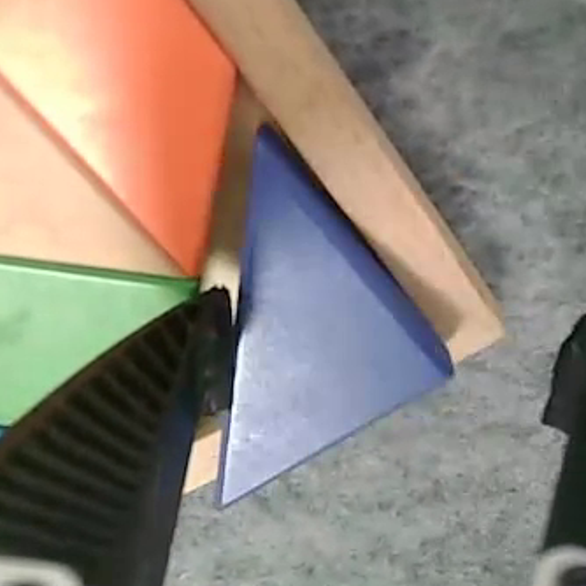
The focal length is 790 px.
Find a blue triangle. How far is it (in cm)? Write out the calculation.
Position in the image: (337, 348)
Opposite edges: (237, 315), (438, 335)
Apparent size = sqrt((438 - 237)**2 + (335 - 315)**2) = 202 px
Actual size ~ 3.2 cm
Distance from the camera = focal length * actual size / apparent size = 790 * 3.2 / 202 = 12.5 cm
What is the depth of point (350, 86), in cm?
11.5
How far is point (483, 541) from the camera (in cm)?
17.5
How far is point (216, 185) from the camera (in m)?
0.124
